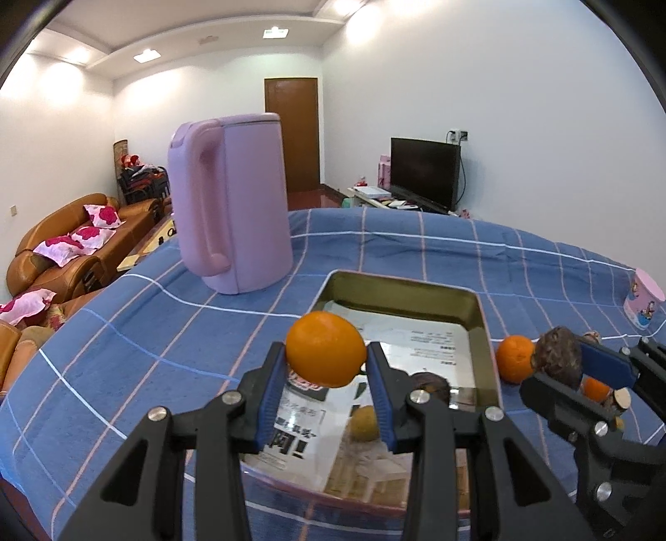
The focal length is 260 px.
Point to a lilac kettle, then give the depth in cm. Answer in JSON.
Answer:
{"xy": [231, 199], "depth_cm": 24.7}

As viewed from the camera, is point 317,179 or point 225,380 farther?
point 317,179

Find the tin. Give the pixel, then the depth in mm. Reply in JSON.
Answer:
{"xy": [406, 296], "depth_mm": 245}

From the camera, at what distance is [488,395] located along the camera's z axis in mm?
140

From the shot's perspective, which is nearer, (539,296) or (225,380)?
(225,380)

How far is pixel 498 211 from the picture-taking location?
120.5cm

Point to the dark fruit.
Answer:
(558,361)

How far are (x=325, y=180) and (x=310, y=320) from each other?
4357 millimetres

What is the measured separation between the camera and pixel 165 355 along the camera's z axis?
0.689 feet

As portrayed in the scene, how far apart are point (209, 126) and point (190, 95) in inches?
165.39

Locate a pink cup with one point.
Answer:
(644, 303)

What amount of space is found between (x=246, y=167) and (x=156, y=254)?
0.744 ft

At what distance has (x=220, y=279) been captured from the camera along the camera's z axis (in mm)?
293

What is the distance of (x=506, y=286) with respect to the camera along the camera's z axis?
298 millimetres

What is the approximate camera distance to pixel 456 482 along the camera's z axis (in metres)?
0.041

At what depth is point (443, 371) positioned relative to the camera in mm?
194

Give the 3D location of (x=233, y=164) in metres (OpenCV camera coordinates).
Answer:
(-0.095, -0.124, 0.229)

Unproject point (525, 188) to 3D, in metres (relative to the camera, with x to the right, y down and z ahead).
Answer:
(1.061, -0.510, 0.971)

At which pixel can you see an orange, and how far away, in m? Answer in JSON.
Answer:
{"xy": [326, 348], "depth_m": 0.105}

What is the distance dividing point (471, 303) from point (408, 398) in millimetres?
179

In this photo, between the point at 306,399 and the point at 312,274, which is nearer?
the point at 306,399

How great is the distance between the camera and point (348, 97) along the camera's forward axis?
8.587 feet

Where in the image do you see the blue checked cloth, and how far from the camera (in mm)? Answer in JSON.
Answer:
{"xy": [166, 325], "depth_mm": 244}
